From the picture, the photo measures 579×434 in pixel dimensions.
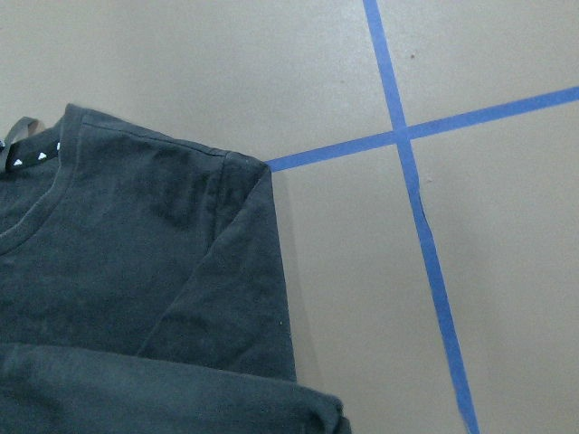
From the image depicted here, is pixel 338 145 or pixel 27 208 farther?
pixel 27 208

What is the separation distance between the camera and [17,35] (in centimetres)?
37.7

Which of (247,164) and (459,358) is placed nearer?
(459,358)

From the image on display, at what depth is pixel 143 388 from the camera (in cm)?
28.2

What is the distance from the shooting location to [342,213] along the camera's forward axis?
1.008 feet

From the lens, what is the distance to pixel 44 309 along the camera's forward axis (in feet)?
1.085

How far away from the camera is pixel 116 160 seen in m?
0.336

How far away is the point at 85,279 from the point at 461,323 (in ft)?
0.925

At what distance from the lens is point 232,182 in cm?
31.7

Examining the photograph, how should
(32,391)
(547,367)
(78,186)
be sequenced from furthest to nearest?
1. (78,186)
2. (32,391)
3. (547,367)

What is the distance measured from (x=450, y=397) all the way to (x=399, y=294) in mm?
74

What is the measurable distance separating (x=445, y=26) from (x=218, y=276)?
9.93 inches

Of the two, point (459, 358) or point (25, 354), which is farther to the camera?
point (25, 354)

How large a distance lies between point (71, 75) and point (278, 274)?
9.89 inches

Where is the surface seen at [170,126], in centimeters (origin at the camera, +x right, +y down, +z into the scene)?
(-9.8, -7.3, 34.1)

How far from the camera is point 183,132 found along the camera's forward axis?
0.339m

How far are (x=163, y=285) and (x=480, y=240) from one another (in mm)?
233

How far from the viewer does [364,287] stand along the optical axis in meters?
0.297

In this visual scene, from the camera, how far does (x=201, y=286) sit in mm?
314

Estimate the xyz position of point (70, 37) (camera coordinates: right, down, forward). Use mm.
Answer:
(-194, -157, 367)

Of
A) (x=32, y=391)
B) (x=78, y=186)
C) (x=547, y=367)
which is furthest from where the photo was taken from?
(x=78, y=186)

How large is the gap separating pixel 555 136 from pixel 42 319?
1.331 ft

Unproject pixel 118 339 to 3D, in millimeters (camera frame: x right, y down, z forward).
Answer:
(-132, 95, 319)
